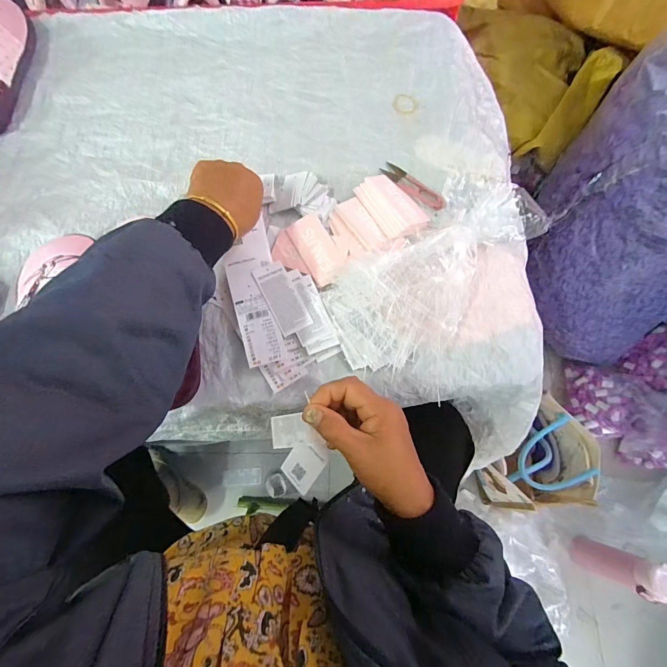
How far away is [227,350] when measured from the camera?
1.361ft

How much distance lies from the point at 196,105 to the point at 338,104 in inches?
8.54

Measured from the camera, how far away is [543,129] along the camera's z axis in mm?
799

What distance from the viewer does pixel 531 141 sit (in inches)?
31.99

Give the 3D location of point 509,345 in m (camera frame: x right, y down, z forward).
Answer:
(0.211, 0.014, 0.419)

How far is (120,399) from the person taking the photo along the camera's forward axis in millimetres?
239

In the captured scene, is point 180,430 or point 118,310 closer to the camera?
point 118,310

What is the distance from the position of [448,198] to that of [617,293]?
20.78 inches

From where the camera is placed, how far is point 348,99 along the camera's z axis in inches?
21.02

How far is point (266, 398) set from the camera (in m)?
0.403

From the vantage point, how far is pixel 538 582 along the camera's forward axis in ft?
2.553

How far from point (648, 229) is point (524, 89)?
1.446 feet

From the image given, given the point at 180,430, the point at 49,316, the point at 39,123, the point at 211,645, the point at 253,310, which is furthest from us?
the point at 39,123

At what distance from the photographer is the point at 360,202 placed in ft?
1.538

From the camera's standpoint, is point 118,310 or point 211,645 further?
point 118,310

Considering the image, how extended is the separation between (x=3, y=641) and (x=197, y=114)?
60.7cm

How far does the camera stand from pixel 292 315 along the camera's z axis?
413 mm

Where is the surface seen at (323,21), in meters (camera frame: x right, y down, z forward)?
(-0.016, -0.508, 0.571)

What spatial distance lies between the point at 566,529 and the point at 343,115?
3.307ft

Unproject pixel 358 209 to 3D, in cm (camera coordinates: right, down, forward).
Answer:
(3.3, -16.4, 46.6)

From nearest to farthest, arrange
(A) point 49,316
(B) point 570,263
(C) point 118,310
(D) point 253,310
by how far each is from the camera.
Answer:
1. (A) point 49,316
2. (C) point 118,310
3. (D) point 253,310
4. (B) point 570,263

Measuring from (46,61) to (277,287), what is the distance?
0.545 metres

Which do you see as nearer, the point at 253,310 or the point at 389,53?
the point at 253,310
